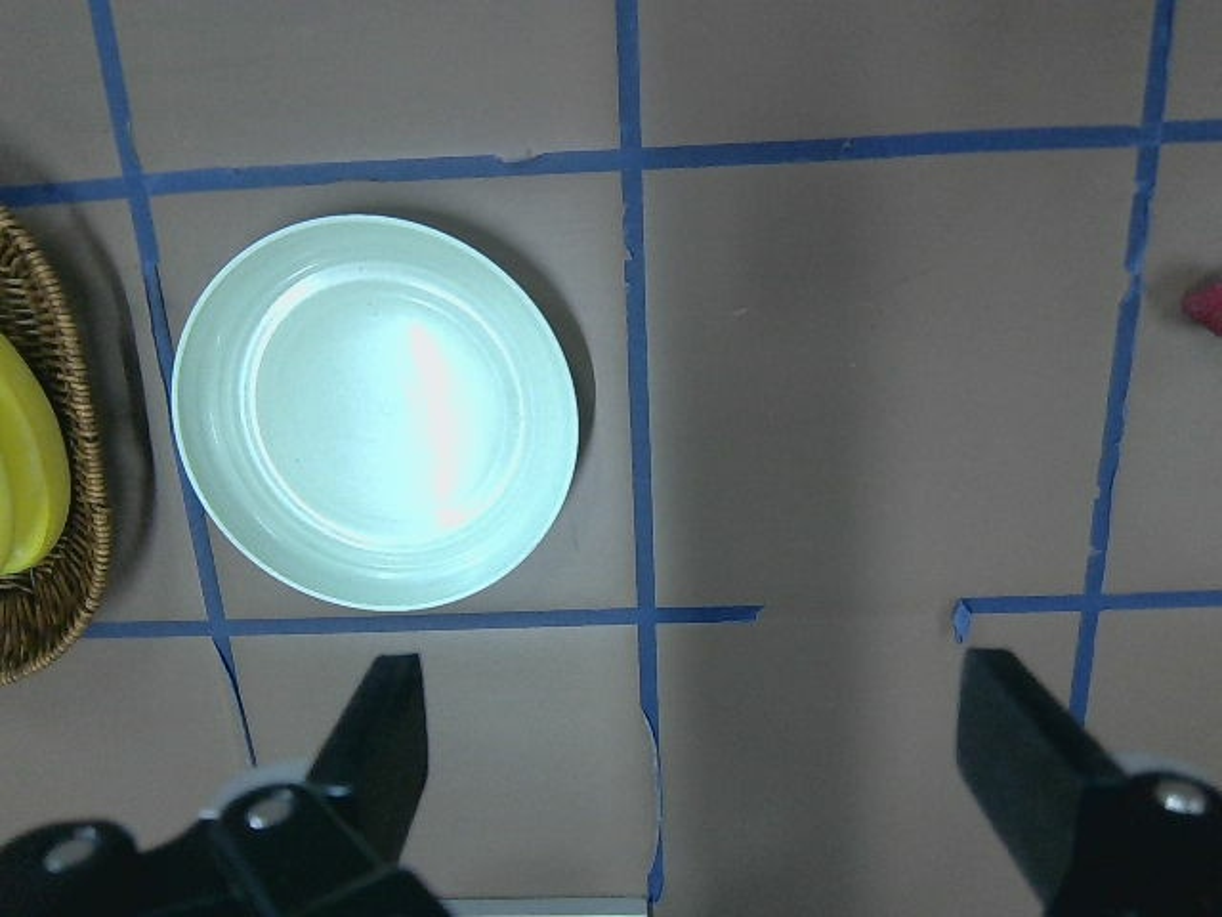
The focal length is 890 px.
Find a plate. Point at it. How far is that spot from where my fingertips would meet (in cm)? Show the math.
Where the fingertips would meet: at (690, 671), depth ≈ 15.9 cm
Plate: at (375, 402), depth ≈ 45.1 cm
Ahead = object depth - fingertip depth = 45.1 - 15.9 = 29.2 cm
Right of the fingertips ≈ -13.8 cm
Down from the fingertips ≈ -6.5 cm
Distance = √(ahead² + right² + down²) = √(29.2² + (-13.8)² + (-6.5)²) = 32.9 cm
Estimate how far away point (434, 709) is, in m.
0.512
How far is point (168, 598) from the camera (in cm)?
49.5
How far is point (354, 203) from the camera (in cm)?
42.7
